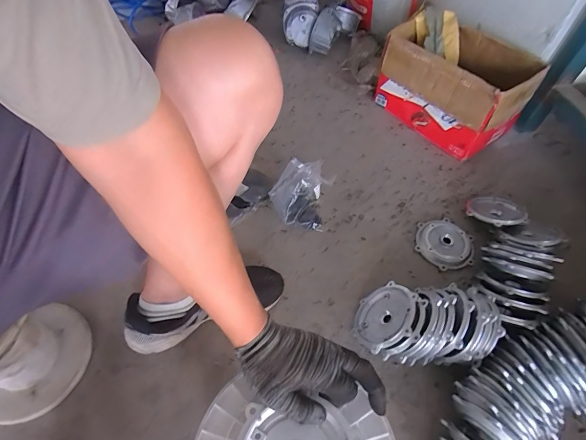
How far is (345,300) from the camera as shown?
73.3 cm

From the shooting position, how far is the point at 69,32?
227 mm

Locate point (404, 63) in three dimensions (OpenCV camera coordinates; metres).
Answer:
(0.313, -0.440, 1.016)

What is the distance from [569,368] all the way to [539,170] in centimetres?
63.6

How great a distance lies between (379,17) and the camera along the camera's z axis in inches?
53.21

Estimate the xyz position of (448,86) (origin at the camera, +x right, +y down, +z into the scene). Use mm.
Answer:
(402, -346, 933)

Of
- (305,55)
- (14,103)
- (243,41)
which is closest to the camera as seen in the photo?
(14,103)

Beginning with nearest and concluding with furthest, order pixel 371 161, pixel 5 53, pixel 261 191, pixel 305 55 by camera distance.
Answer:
pixel 5 53 < pixel 261 191 < pixel 371 161 < pixel 305 55

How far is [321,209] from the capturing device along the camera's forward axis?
34.05 inches

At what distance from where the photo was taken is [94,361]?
63.4 cm

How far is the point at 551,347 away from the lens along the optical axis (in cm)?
59.0

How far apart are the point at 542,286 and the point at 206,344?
66.1 centimetres

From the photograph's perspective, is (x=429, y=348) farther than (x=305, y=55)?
No

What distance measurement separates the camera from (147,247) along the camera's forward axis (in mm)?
336

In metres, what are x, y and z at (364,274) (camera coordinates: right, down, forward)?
(0.155, 0.118, 0.776)

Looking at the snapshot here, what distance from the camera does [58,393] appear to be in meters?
0.623

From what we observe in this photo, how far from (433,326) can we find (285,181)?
39.3cm

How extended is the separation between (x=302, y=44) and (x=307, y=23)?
0.069 meters

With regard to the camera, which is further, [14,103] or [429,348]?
[429,348]

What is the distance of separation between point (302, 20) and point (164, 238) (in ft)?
3.814

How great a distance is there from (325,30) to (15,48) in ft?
3.858

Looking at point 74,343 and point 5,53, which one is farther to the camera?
point 74,343

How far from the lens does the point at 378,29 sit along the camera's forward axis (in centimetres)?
138.7
